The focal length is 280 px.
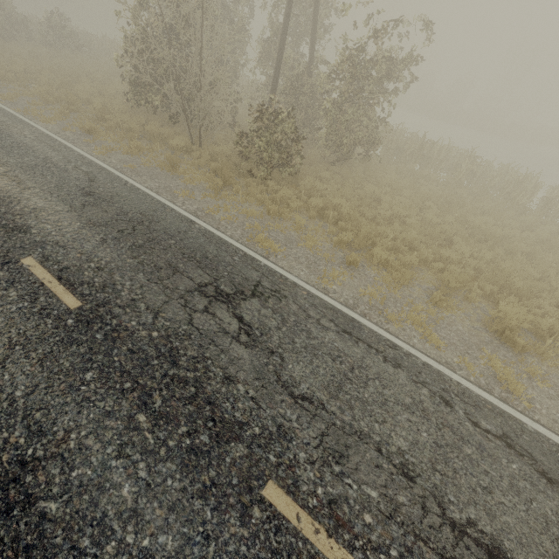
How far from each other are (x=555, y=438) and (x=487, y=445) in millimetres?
1479

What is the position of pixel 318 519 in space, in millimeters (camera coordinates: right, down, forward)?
(449, 2768, 3227)

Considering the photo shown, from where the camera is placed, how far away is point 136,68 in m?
12.0

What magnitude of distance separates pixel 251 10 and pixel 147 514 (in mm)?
22843

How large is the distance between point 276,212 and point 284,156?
2.92 meters

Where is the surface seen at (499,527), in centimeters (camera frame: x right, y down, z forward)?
(276, 312, 351)

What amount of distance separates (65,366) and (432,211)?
12663 mm

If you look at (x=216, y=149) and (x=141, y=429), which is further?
(x=216, y=149)

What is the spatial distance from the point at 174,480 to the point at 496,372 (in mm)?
6254

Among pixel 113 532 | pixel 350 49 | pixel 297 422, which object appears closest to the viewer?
pixel 113 532

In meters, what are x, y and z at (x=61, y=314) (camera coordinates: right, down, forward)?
(-3.58, 0.57, 4.59)

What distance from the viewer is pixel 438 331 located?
6.40 metres

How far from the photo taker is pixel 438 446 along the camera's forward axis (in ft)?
13.6

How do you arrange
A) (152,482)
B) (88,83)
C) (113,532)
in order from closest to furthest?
(113,532) → (152,482) → (88,83)

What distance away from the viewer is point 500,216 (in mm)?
11734

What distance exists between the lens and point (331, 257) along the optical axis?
7863 mm

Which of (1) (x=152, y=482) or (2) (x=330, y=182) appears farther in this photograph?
(2) (x=330, y=182)

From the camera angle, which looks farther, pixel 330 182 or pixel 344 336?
pixel 330 182

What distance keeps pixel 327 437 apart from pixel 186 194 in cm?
782

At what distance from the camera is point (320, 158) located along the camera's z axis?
14.1 meters

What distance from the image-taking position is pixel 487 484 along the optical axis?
3895 mm

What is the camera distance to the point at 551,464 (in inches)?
171

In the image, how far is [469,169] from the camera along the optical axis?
14.7 m
